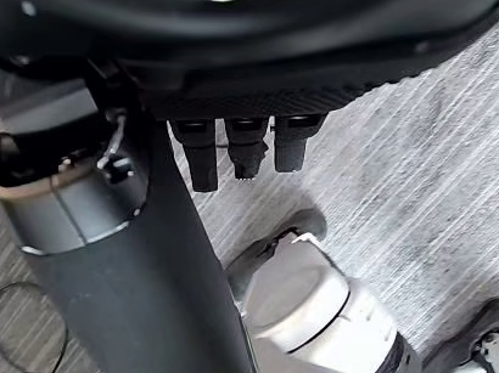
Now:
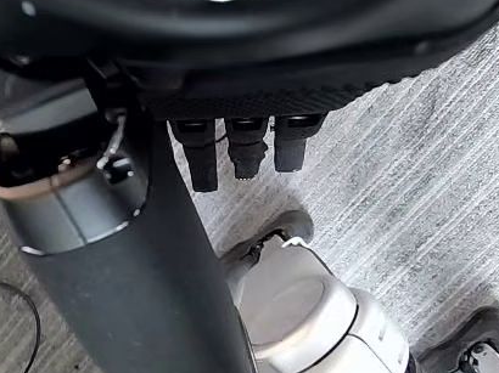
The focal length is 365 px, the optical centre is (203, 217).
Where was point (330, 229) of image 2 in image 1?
[343, 226]
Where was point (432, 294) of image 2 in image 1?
[445, 288]
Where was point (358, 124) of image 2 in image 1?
[367, 125]
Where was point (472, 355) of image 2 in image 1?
[483, 345]
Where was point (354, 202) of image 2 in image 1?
[366, 200]
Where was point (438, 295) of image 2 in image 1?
[451, 289]
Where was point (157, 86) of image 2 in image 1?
on the gripper
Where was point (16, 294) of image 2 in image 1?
[45, 294]
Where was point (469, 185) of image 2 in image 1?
[477, 181]
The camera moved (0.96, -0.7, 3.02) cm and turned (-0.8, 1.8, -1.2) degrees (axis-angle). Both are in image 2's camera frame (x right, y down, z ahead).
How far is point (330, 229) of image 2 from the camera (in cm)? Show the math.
Same point in image 1: (343, 226)
Lens distortion: small
Without the rotation = (343, 226) rotated by (0.8, -1.8, 1.2) degrees = (330, 224)
Parallax in y = 224 - 229 = -5 px, too small to triangulate
Depth ~ 54.0 cm
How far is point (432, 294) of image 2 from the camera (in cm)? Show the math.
Same point in image 1: (445, 288)
Lens distortion: small
Without the rotation = (445, 288) rotated by (0.8, -1.8, 1.2) degrees = (427, 286)
Parallax in y = 286 - 294 = -8 px, too small to triangulate
Depth ~ 53.4 cm
